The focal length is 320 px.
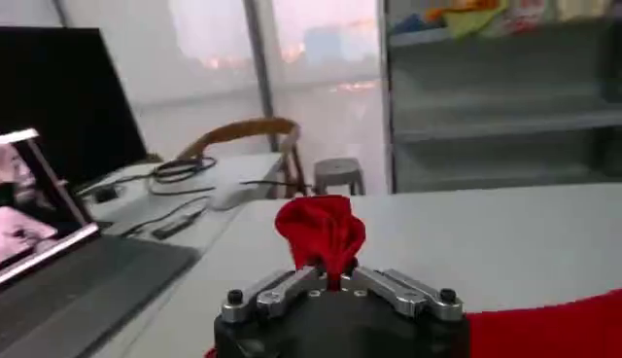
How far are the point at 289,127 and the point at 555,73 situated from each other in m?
1.258

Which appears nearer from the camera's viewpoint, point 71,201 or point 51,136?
point 71,201

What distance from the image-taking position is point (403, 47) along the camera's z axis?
1.495 meters

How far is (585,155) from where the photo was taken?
1490 mm

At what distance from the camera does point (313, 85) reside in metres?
1.859

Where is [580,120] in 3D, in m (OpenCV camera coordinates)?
(0.974, -0.228, 1.153)

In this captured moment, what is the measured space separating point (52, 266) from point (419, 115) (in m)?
1.402

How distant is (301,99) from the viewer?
1905 millimetres

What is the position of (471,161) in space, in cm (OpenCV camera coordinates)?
(80.3, -11.1, 160.6)

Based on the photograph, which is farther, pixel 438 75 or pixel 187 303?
pixel 438 75

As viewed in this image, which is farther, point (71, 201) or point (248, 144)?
point (248, 144)

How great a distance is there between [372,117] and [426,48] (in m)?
0.477

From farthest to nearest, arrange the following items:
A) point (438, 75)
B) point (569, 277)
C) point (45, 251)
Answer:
1. point (438, 75)
2. point (45, 251)
3. point (569, 277)

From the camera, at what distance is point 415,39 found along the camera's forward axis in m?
1.161

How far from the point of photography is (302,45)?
1.783 metres

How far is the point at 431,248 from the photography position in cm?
47.2

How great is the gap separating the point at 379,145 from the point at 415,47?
0.589 m

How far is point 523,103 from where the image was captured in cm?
142.7

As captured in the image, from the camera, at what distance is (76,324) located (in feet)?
1.355

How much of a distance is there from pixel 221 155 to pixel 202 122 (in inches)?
9.86

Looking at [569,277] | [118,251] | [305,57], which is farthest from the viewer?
[305,57]

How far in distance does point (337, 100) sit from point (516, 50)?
89.0cm

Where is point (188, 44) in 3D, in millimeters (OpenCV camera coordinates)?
(-738, -825, 1898)
